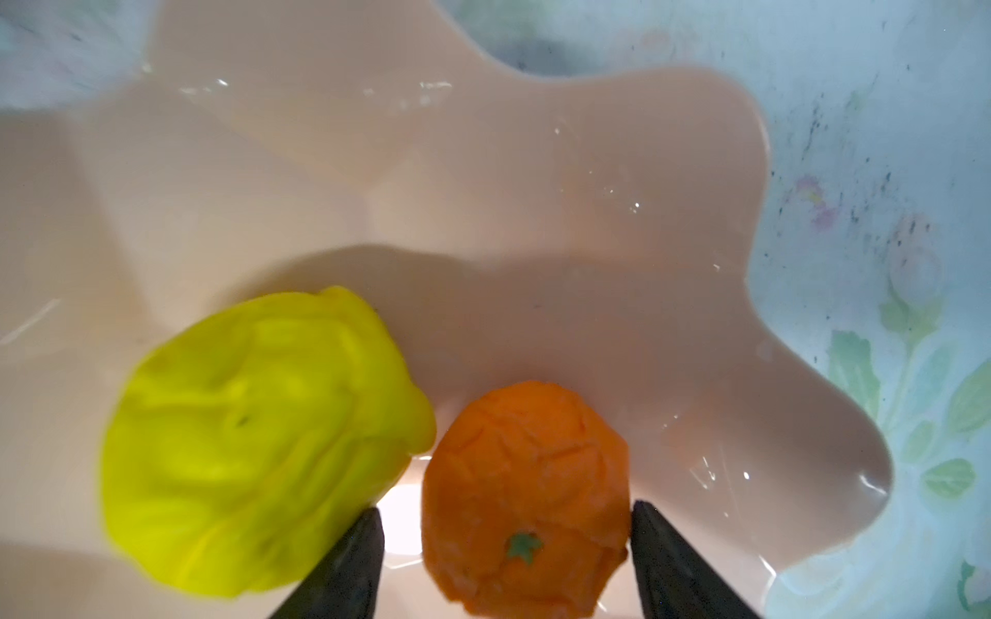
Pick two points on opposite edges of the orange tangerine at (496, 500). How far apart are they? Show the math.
Real size ≈ 5.5 cm
Edge pixels: (421, 500), (630, 500)
Apparent size = 630 − 421 = 209 px
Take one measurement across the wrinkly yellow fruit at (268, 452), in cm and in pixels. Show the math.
Real size ≈ 5.6 cm
Edge pixels: (160, 346), (347, 529)
Apparent size = √((347 − 160)² + (529 − 346)²) = 262 px
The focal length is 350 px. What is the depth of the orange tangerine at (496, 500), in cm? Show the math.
Depth = focal length × real size / apparent size = 350 × 5.5 / 209 = 9.2 cm
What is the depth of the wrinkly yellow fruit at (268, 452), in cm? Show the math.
Depth = focal length × real size / apparent size = 350 × 5.6 / 262 = 7.5 cm
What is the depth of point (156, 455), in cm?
6.8
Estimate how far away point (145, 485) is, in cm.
6.7
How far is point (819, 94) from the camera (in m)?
0.159
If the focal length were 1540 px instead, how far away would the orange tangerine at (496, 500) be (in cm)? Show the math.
Depth = focal length × real size / apparent size = 1540 × 5.5 / 209 = 40.5 cm
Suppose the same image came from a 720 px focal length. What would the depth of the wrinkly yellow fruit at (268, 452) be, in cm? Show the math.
Depth = focal length × real size / apparent size = 720 × 5.6 / 262 = 15.4 cm
